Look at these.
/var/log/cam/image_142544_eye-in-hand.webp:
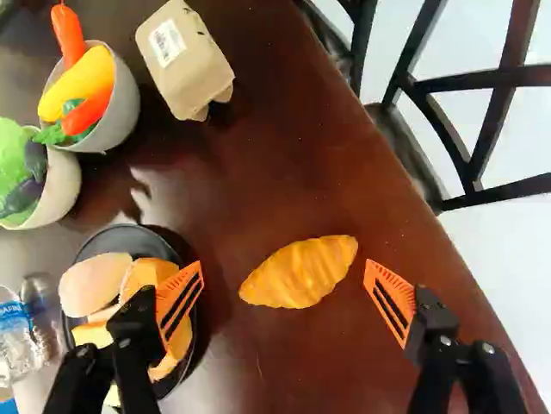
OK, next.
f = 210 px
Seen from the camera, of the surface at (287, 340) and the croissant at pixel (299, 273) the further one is the surface at (287, 340).
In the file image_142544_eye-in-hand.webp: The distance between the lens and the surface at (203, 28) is 258 mm.
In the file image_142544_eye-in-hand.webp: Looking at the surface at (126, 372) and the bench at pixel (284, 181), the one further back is the bench at pixel (284, 181).
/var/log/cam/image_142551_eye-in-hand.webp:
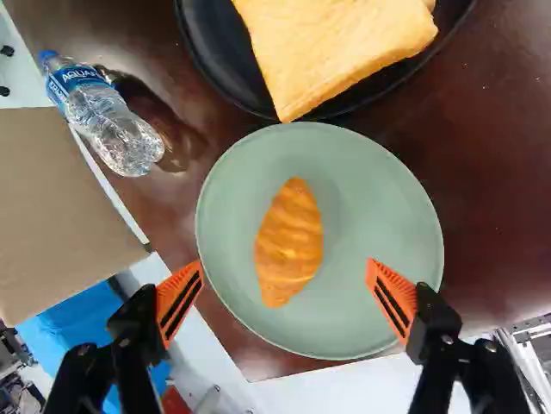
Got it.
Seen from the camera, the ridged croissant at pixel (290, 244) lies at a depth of 185 mm.
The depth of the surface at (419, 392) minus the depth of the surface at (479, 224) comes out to -87 mm.
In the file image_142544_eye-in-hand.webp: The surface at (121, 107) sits 288 mm from the camera.
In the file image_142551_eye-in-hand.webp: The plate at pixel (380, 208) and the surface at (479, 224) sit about 80 mm from each other.
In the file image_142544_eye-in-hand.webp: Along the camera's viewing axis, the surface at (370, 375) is 225 mm out.
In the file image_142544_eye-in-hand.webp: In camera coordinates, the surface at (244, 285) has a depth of 240 mm.
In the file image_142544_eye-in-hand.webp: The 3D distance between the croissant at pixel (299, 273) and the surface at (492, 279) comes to 954 mm.
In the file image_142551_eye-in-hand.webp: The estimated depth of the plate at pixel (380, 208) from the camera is 185 mm.
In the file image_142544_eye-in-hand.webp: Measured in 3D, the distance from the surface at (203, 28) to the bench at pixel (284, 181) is 219 mm.
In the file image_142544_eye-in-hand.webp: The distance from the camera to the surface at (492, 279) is 751 mm.
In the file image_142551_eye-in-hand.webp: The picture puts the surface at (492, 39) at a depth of 137 mm.
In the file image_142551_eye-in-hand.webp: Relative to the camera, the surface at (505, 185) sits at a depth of 156 mm.
